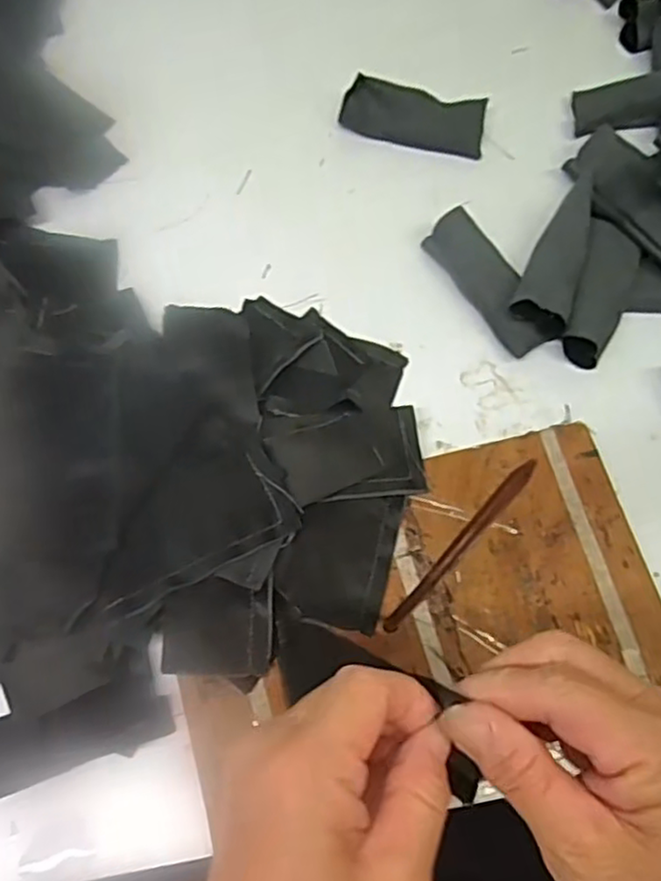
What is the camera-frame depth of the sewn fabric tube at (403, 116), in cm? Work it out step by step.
Edges: (341, 103), (483, 131)
Real size across the line of sight: about 10.4 cm
Size in pixels = sqrt((483 - 341)^2 + (131 - 103)^2) = 145 px
Focal length: about 690 px
Distance = focal length * real size / size in pixels = 690 * 10.4 / 145 = 49.5 cm
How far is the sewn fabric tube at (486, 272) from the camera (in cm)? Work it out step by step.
Edges: (438, 220), (541, 345)
Real size across the line of sight: about 10.6 cm
Size in pixels = sqrt((541 - 438)^2 + (345 - 220)^2) = 162 px
Distance = focal length * real size / size in pixels = 690 * 10.6 / 162 = 45.1 cm
